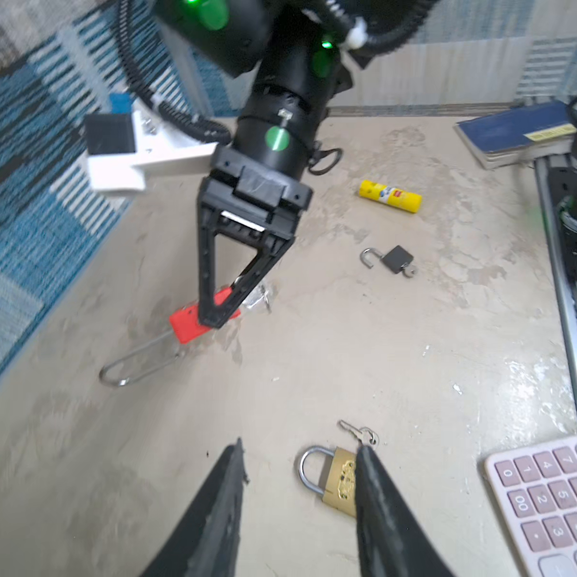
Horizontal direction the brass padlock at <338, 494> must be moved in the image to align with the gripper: left.
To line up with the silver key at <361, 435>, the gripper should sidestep right.
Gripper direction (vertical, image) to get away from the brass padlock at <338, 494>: up.
